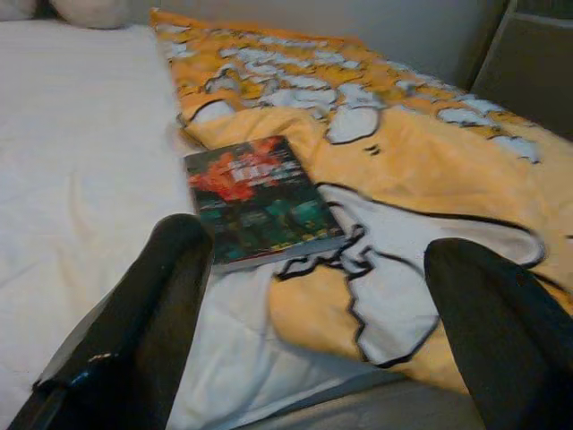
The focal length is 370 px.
Depth of the book located at (260, 201) from the viewer?
Answer:
Roughly 15.4 inches.
Tell me the distance from the camera to the surface at (470, 169).
Answer:
Roughly 15.2 inches.
Tell me the distance from the viewpoint to the surface at (276, 224).
Answer:
Roughly 14.4 inches.
In this picture, how far from the camera is the surface at (279, 159)?
Answer:
Roughly 17.6 inches.
What's nearer the camera in this picture, the surface at (229, 122) or the surface at (366, 327)?
Answer:
The surface at (366, 327).
